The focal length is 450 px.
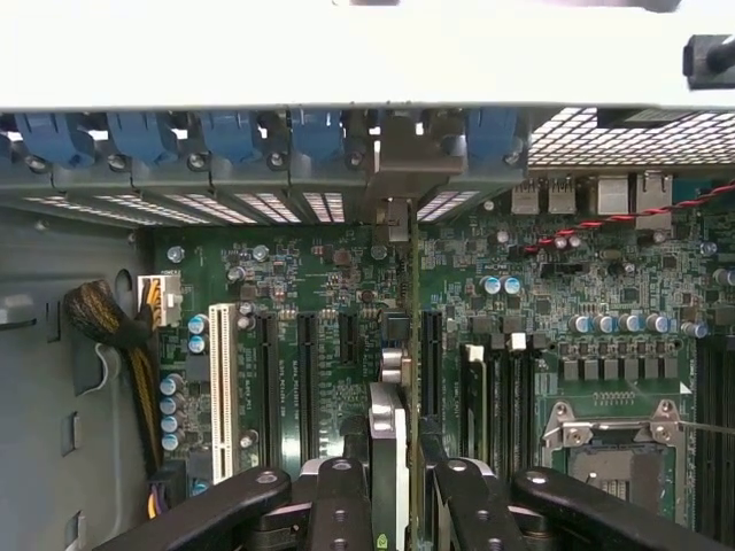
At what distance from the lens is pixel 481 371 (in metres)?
0.206

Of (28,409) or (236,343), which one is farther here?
(236,343)

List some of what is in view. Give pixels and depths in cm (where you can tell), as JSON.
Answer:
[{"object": "gpu", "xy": [387, 458]}, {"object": "green motherboard", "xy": [574, 288], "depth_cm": 23.0}]

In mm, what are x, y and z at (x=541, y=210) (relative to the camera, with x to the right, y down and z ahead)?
(84, -34, 216)

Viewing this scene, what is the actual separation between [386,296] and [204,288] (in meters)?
0.090

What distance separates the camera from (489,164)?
0.118m

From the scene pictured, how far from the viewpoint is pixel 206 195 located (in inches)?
5.17

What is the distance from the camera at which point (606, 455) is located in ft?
0.756

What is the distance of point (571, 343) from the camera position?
230 mm

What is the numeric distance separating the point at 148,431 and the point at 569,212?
0.741 ft

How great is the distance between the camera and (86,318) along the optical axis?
0.507 ft

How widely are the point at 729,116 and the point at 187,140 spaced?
0.155 metres

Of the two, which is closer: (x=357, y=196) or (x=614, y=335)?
(x=357, y=196)

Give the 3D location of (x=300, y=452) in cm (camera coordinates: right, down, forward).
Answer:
(-3.3, 8.6, 22.5)

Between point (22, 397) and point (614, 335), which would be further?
point (614, 335)

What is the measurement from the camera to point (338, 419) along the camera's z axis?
22.7cm

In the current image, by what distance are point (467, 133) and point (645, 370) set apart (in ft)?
0.605

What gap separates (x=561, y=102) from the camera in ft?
0.253
